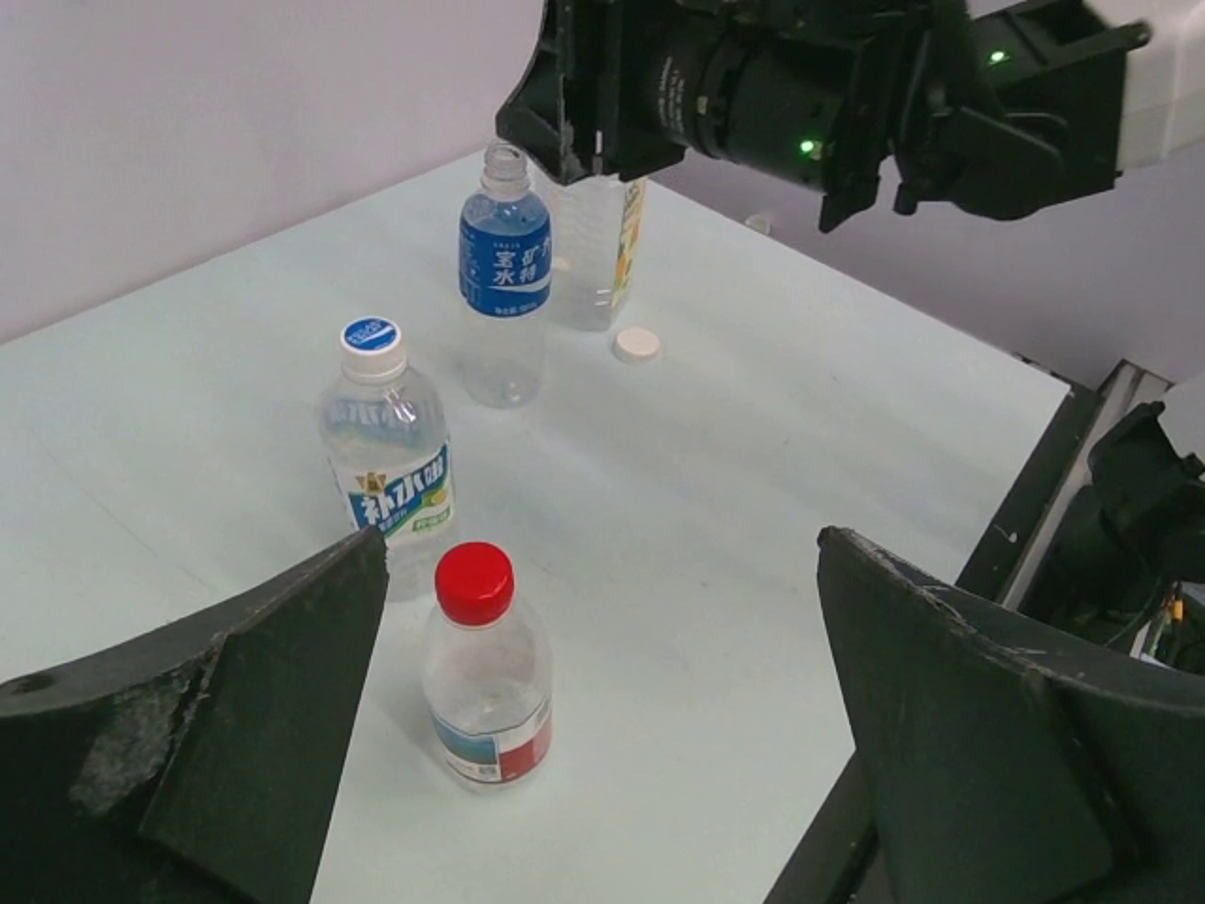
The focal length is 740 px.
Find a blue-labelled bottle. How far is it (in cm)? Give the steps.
Position in the image: (503, 221)
Opposite edges: (460, 274), (550, 274)
Size in the image = 550 − 460 = 90 px
True size ≈ 6.4 cm
Distance from the camera = focal length × true size / size in the image = 740 × 6.4 / 90 = 52.6 cm
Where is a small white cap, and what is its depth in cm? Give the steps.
Position in the image: (373, 353)
Opposite edges: (374, 319), (374, 381)
Size in the image = 381 − 319 = 62 px
True size ≈ 3.1 cm
Distance from the camera = focal length × true size / size in the image = 740 × 3.1 / 62 = 37.0 cm
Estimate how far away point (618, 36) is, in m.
0.315
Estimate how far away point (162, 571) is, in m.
0.472
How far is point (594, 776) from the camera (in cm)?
41.5
